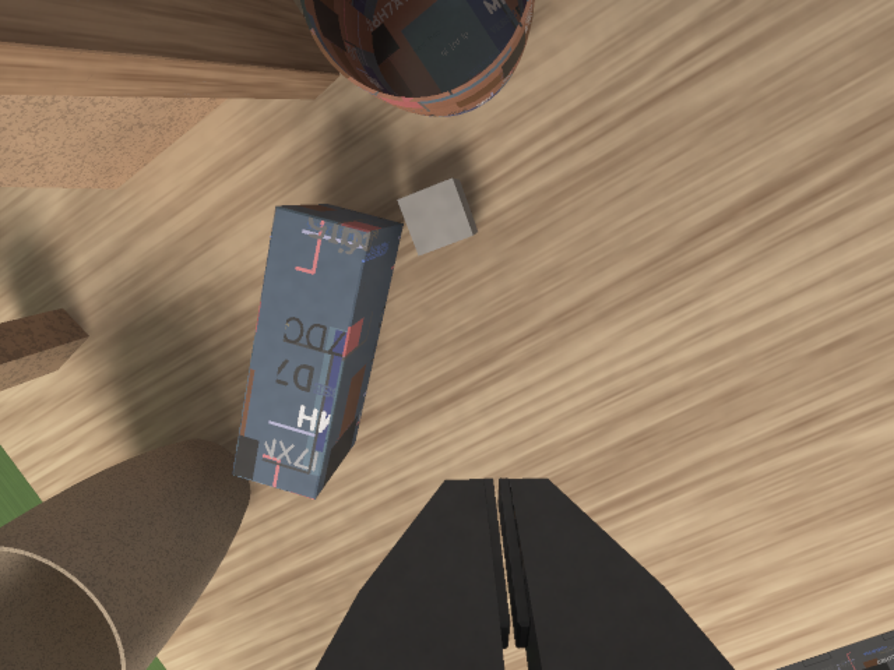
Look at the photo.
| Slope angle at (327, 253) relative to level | 0° |
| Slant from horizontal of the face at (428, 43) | 0° |
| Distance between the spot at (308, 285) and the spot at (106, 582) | 5.2 in |
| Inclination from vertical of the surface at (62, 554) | 0° |
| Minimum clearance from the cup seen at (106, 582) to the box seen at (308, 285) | 1.1 in |
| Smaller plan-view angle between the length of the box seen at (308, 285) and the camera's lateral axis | 76° |
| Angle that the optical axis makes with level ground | 74° |
